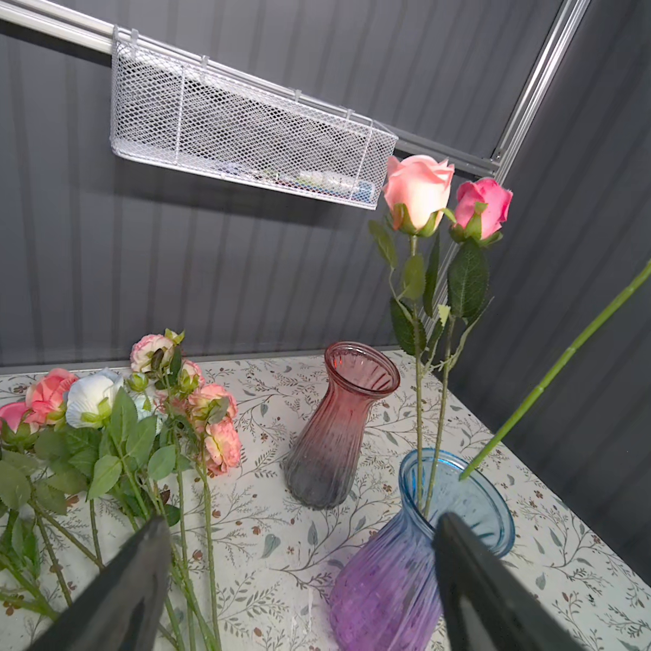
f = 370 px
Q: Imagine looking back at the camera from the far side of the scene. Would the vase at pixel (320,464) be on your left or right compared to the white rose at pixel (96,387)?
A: Left.
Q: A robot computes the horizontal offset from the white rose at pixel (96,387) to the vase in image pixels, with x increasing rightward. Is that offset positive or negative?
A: Positive.
